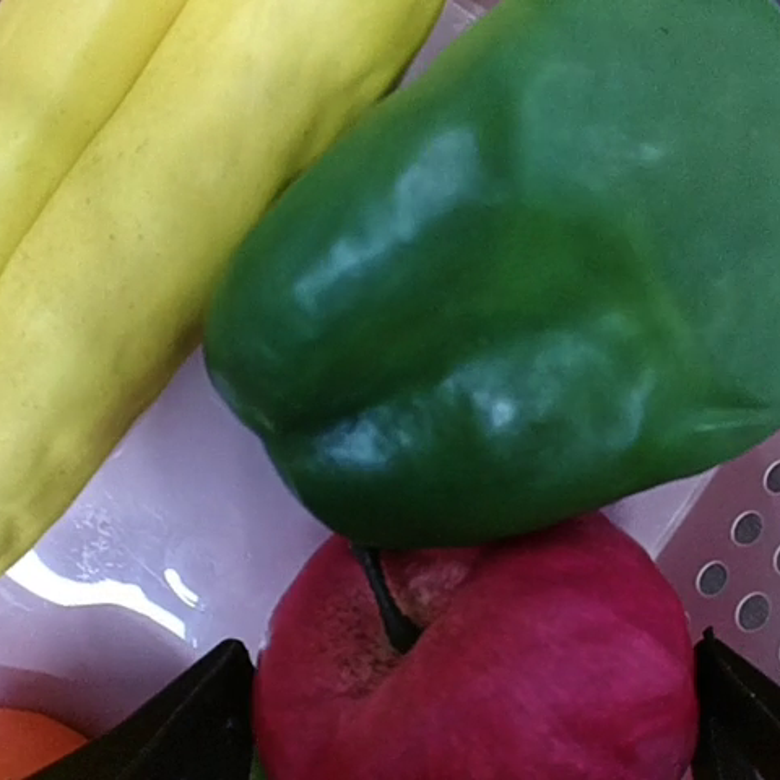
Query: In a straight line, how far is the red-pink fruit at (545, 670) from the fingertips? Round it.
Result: About 0.03 m from the red-pink fruit at (545, 670).
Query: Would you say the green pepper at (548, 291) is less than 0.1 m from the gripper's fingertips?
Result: Yep
